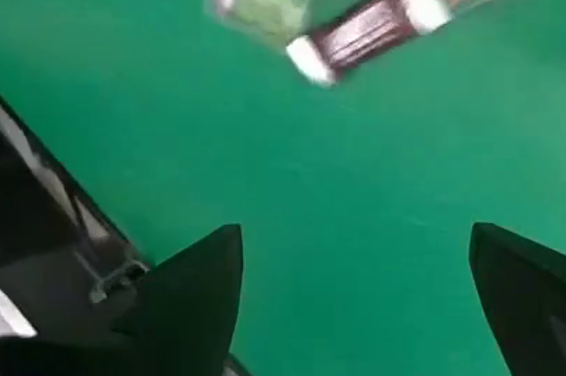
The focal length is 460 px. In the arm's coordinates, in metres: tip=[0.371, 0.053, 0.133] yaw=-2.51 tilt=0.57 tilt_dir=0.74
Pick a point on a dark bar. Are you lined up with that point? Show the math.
Dark bar: pixel (370, 30)
Where the gripper would land: (503, 103)
Error right in the image: about -0.069 m
Error up in the image: about 0.029 m
Image right, in the arm's axes = (cos(yaw), sin(yaw)) = (cos(-2.51), sin(-2.51)) = (-0.807, -0.590)
Image up, in the arm's axes = (-sin(yaw), cos(yaw)) = (0.590, -0.807)
Move = error right * image right + error up * image up = -0.069 * (-0.807, -0.590) + 0.029 * (0.590, -0.807) = (0.073, 0.017) m
New position = tip + move = (0.371, 0.053) + (0.073, 0.017) = (0.444, 0.070) m
Length of the move = sqrt(0.073^2 + 0.017^2) = 0.075 m
Lined up (within 0.02 m)? 0.075 >= 0.02, so no
